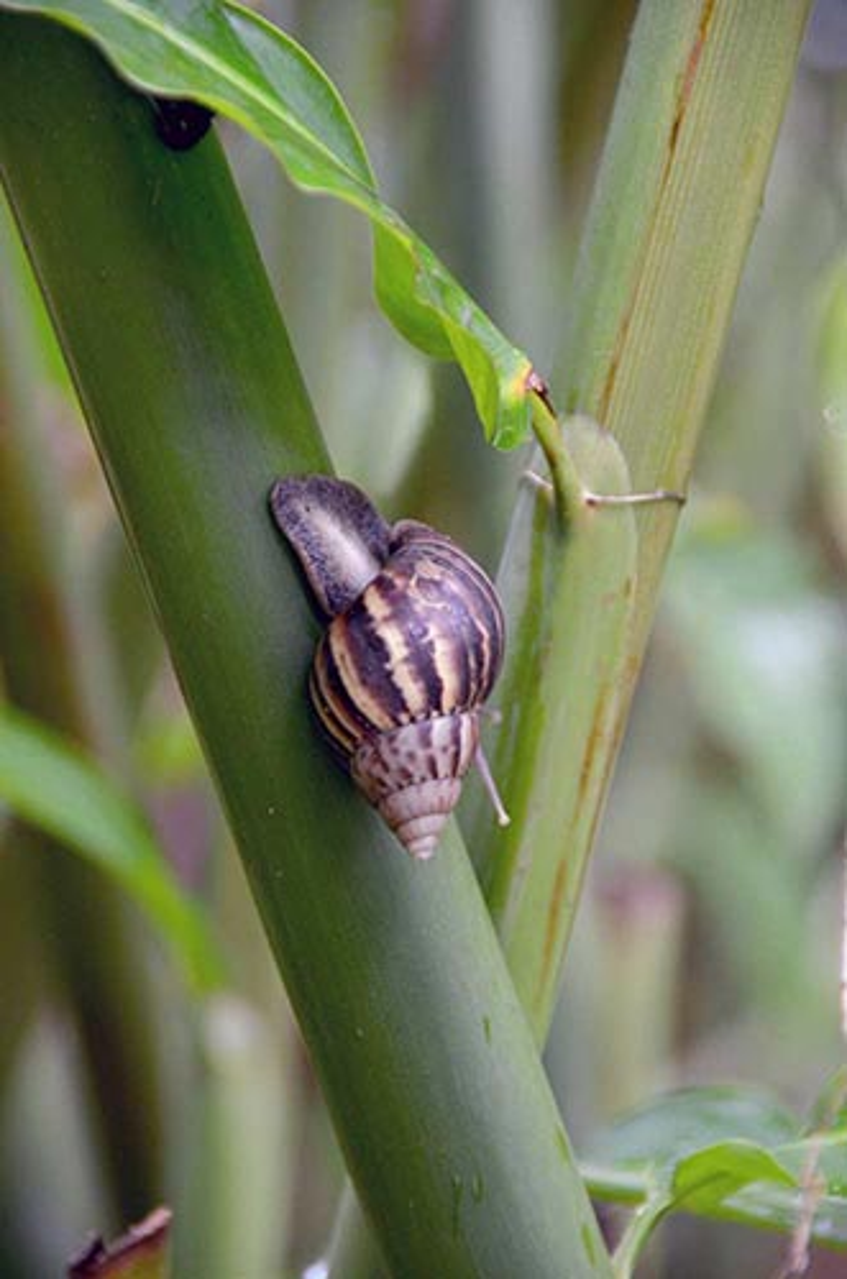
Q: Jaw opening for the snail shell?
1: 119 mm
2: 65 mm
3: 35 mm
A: 3
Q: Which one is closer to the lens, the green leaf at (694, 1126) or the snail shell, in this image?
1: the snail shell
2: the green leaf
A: 1
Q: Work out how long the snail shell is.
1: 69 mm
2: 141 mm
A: 1
